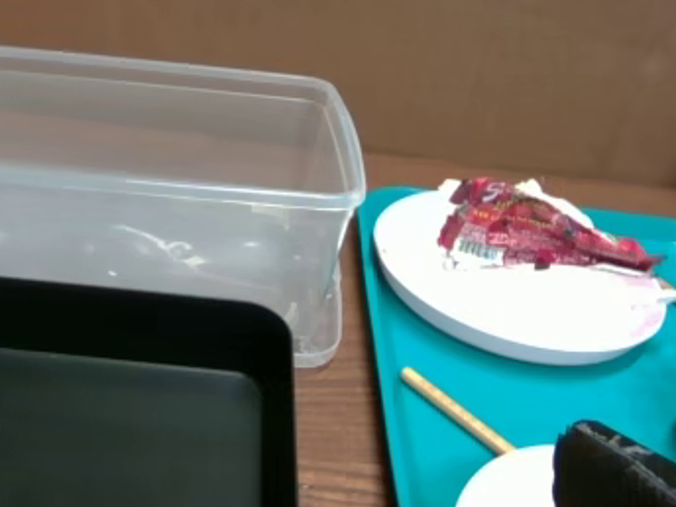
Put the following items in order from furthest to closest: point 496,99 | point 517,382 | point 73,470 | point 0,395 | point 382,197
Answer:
point 496,99, point 382,197, point 517,382, point 0,395, point 73,470

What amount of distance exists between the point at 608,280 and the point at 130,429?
0.310 meters

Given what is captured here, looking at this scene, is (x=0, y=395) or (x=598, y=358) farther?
(x=598, y=358)

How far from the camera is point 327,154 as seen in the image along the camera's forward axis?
16.07 inches

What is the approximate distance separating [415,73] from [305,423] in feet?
1.243

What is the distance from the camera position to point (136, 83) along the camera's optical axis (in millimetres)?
434

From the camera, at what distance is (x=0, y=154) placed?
17.55 inches

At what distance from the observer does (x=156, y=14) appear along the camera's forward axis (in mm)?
557

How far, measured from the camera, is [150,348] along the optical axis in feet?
1.079

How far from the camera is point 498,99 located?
24.12 inches

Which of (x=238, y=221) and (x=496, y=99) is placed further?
(x=496, y=99)

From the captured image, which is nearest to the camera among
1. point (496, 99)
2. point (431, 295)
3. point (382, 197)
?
point (431, 295)

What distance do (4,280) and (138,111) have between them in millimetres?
186

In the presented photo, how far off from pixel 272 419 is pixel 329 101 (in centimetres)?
22.1

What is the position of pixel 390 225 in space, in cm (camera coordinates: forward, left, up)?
(46.8, -3.6, 2.1)

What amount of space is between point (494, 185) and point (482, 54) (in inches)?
7.98

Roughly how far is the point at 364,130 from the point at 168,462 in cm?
41.4

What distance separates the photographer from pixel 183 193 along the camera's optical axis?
0.954 ft

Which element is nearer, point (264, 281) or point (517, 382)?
point (264, 281)

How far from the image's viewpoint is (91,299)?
0.312 metres

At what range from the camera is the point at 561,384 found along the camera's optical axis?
38.3 cm

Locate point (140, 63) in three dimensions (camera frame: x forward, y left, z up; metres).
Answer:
(0.432, 0.140, 0.134)

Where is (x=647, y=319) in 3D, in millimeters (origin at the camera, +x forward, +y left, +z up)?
(423, -189, -40)
